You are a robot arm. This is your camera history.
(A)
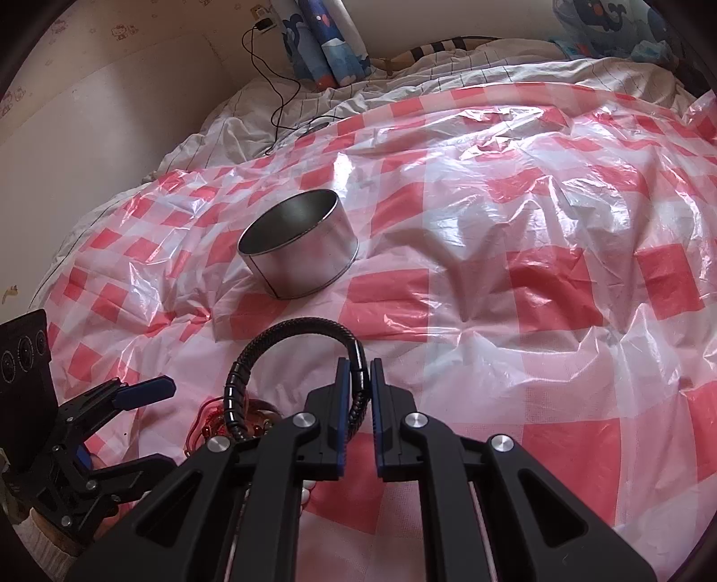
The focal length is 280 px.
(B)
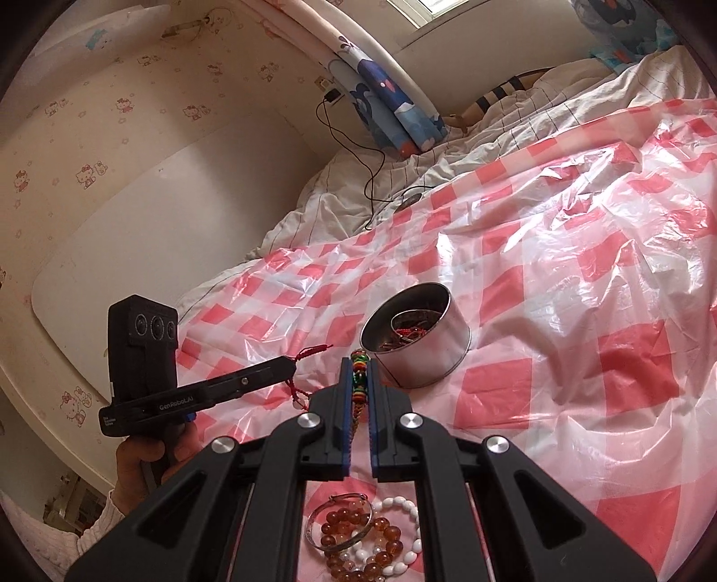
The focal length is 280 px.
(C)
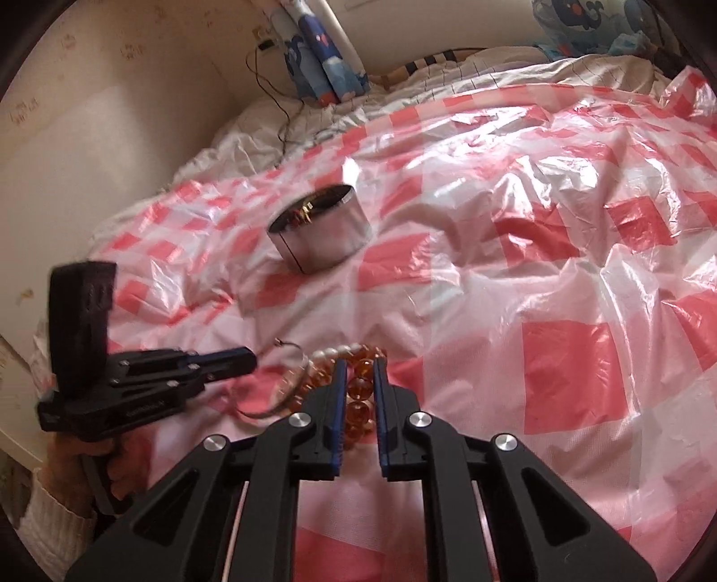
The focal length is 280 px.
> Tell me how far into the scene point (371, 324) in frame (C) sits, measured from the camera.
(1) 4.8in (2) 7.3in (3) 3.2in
2
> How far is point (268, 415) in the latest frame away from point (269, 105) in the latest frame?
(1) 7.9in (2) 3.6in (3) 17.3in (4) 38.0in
4
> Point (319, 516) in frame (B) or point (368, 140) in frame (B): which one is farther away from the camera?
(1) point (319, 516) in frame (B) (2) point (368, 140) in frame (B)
2
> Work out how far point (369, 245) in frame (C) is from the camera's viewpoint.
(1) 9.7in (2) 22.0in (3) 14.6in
1
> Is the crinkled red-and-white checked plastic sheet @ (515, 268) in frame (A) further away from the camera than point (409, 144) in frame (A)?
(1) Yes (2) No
2
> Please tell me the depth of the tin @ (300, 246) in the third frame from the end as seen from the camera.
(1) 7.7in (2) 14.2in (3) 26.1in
1
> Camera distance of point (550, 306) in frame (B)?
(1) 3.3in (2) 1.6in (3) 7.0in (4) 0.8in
3
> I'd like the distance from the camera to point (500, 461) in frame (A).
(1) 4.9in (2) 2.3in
2
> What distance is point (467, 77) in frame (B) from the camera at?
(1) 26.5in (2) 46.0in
1
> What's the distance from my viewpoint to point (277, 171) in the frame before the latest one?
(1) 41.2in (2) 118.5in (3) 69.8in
1
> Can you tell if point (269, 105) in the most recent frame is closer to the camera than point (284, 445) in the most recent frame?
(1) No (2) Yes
1
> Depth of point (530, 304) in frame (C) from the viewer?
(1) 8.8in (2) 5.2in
2
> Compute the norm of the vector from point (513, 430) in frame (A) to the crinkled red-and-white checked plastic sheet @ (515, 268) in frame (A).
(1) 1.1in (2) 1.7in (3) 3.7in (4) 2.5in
3
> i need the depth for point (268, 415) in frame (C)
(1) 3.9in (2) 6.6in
2
